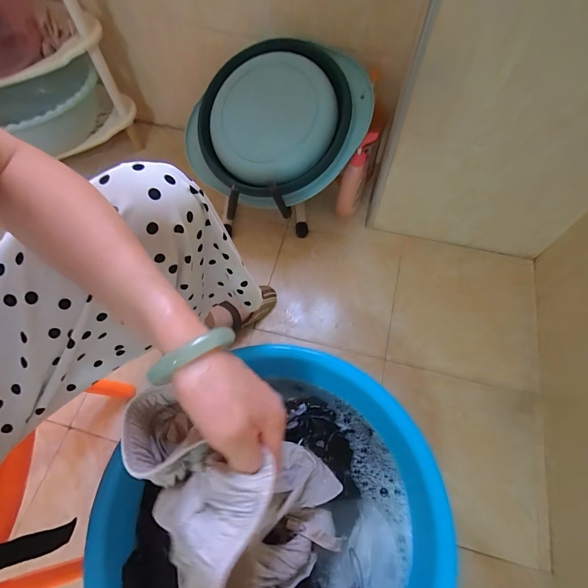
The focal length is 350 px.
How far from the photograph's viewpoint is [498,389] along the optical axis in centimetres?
71.6

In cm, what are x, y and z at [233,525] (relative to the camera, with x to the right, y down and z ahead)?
(-3.7, 14.2, 20.9)

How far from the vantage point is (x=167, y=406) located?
327 millimetres

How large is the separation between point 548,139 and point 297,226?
52.4 centimetres

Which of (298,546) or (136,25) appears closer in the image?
(298,546)

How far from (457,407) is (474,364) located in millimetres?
103

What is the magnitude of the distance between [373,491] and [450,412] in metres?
0.249

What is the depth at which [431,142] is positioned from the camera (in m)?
0.714

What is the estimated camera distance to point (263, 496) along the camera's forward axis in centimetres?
21.4

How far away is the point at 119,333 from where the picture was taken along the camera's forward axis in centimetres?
41.6

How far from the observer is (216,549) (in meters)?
0.202

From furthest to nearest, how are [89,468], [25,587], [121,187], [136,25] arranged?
[136,25], [89,468], [25,587], [121,187]

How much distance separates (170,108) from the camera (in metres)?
1.062

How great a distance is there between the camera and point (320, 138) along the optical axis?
2.353ft

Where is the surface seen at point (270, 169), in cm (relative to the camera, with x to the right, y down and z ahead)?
(-4.9, -25.9, 72.7)

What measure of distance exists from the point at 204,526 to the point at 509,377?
2.357ft

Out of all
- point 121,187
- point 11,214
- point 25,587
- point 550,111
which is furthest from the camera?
point 550,111

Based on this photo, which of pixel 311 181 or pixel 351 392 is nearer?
pixel 351 392

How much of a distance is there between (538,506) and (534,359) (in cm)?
27.7

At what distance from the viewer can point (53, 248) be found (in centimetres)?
26.2

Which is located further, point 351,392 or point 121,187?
point 351,392

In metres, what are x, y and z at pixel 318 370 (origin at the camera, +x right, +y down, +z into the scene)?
(0.042, 0.131, 0.589)

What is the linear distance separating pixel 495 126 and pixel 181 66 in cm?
80.7
